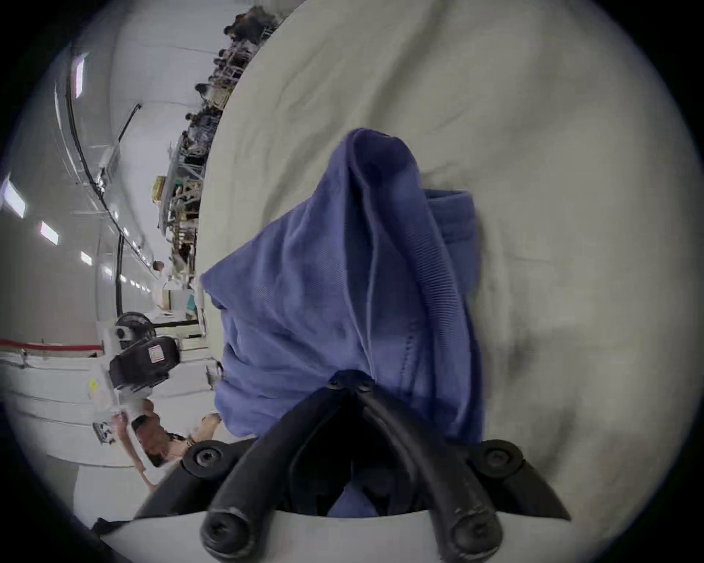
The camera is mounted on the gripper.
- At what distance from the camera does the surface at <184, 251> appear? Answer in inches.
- 129.3 in
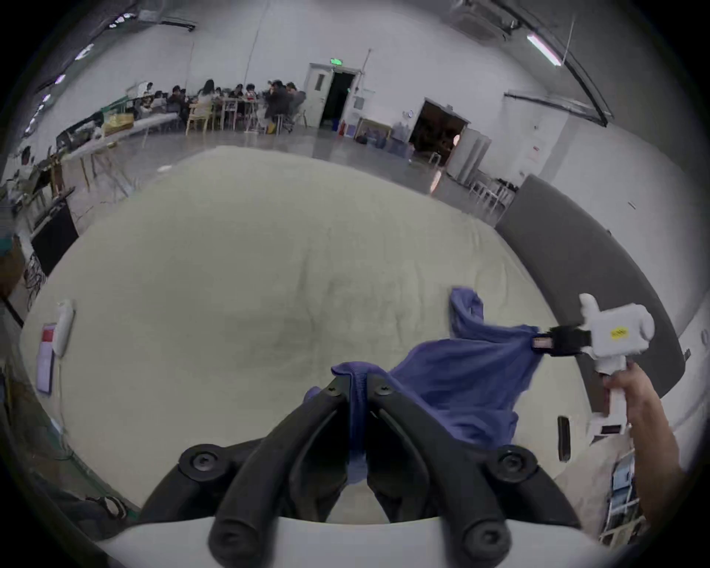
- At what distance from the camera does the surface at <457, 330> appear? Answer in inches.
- 18.4 in
